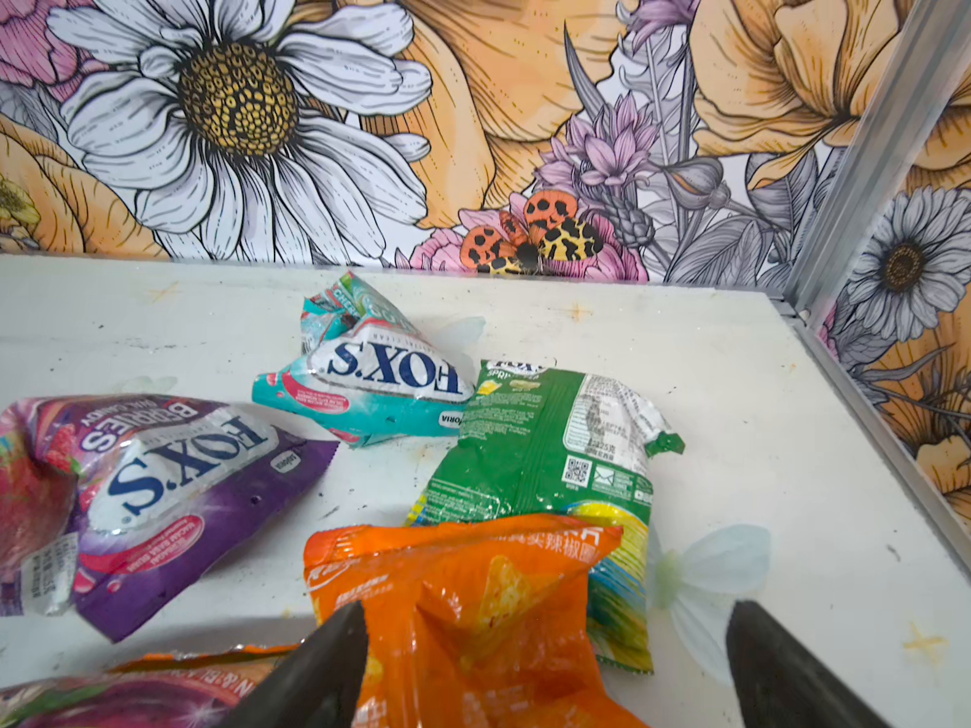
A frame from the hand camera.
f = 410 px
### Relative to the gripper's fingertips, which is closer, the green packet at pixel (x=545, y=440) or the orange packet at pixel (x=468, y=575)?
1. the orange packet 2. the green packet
1.

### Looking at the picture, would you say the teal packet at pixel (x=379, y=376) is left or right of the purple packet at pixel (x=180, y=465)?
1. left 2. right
2.

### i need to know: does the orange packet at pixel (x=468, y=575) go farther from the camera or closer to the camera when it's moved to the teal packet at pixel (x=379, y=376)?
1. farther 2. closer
1.

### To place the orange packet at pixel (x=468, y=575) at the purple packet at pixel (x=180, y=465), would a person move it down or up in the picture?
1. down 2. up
2.

